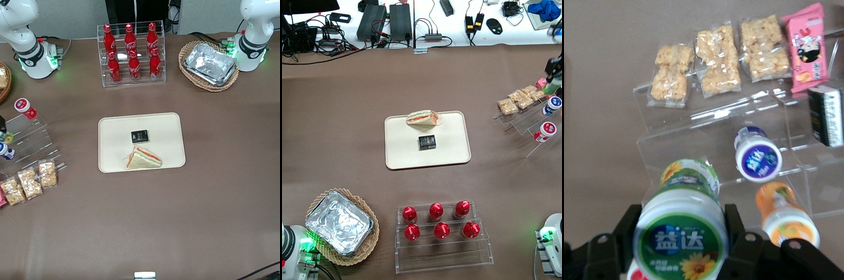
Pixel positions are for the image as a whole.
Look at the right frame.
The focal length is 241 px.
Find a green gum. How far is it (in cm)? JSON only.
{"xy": [680, 233], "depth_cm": 13.0}
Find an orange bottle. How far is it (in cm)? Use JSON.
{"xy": [781, 216], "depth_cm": 25.0}
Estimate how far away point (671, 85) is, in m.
0.40
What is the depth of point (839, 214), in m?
0.49
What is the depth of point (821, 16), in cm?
34.8
